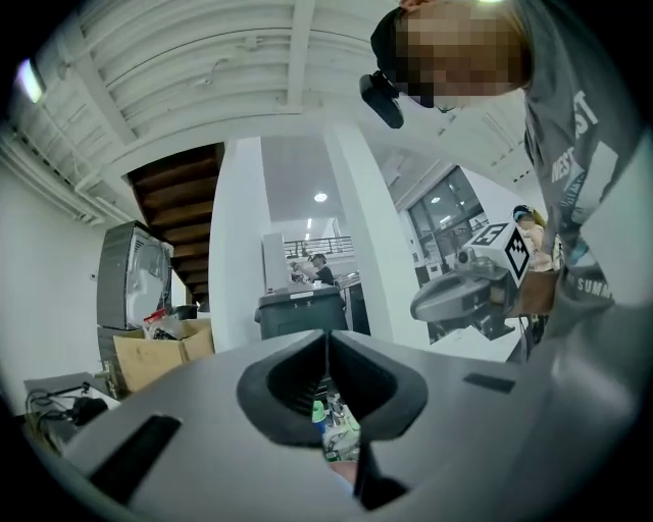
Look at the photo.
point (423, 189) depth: 441 cm
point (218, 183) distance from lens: 91 cm
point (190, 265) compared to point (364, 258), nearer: point (364, 258)
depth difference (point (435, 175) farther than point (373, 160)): 313 cm
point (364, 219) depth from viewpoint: 75 cm
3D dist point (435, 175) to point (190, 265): 659 cm
